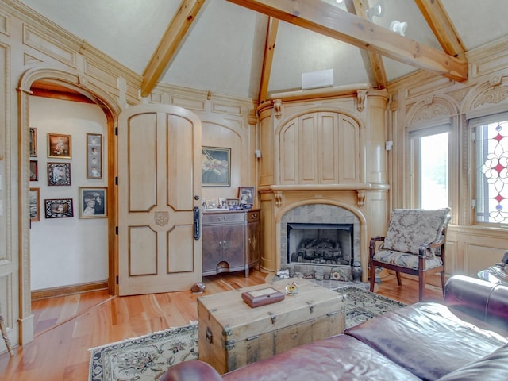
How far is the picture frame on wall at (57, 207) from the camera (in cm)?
345.1
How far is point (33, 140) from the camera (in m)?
3.32
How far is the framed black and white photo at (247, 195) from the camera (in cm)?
461.3
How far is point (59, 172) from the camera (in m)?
3.44
